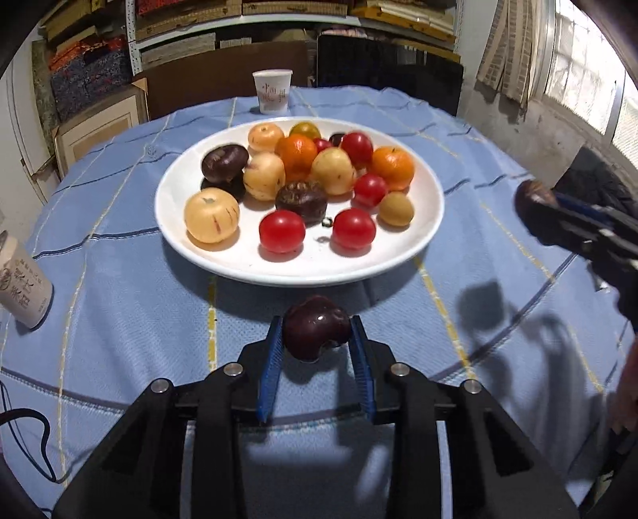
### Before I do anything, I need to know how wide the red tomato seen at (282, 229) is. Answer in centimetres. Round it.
Around 3 centimetres across.

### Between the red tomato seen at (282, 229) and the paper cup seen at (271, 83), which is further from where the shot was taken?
That's the paper cup.

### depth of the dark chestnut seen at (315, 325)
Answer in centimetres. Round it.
It's about 11 centimetres away.

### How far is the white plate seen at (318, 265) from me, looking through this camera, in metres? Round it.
The white plate seen at (318, 265) sits about 0.17 metres away.

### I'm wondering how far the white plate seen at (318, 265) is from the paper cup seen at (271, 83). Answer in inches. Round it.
Around 14 inches, point to point.

